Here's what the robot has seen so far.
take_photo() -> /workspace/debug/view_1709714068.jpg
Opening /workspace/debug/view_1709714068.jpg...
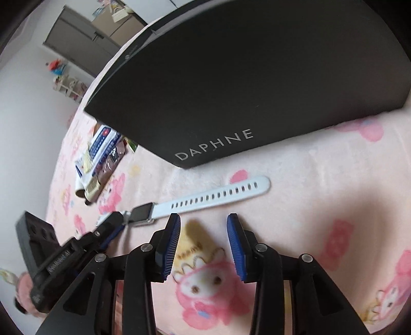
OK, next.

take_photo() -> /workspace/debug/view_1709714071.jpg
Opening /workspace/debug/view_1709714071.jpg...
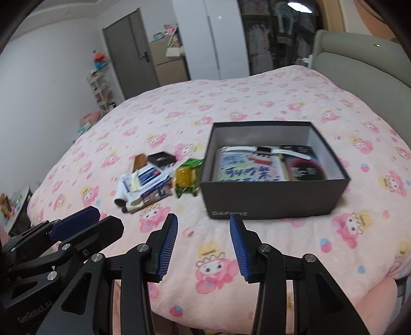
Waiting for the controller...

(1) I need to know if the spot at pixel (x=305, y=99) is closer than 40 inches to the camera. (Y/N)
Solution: Y
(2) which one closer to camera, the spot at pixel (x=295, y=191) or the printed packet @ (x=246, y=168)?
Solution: The spot at pixel (x=295, y=191)
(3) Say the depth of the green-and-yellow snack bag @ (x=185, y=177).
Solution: About 15.6 inches
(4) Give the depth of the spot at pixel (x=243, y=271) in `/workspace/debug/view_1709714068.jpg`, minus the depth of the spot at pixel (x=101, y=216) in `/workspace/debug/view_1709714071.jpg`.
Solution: -12.1 inches
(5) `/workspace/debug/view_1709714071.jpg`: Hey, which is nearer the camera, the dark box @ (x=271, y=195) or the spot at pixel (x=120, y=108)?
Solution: The dark box @ (x=271, y=195)
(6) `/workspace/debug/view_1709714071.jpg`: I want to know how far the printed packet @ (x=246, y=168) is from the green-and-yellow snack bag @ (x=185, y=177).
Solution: About 5.9 inches
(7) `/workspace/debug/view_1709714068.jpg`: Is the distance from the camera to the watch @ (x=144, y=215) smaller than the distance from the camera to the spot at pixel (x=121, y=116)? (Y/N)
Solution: N
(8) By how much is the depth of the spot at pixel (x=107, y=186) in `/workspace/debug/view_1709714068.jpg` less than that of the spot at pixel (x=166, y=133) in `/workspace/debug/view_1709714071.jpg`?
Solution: 15.5 inches
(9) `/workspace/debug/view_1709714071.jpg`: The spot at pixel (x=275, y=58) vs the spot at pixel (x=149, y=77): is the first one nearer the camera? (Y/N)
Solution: Y
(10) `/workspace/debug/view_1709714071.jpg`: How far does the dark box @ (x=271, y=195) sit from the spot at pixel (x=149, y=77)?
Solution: About 114.5 inches
